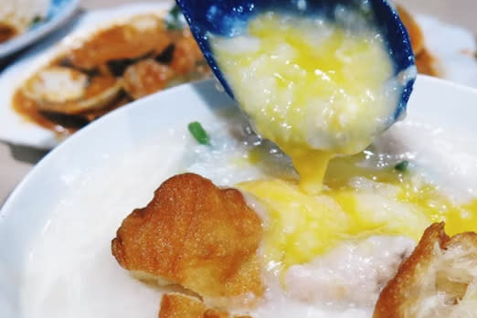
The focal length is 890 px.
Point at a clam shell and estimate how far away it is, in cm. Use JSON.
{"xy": [70, 90], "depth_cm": 40.0}
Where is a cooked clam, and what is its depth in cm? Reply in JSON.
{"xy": [121, 46], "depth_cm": 43.2}
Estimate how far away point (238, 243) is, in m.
0.259
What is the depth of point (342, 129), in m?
0.280
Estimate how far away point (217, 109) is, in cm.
32.6
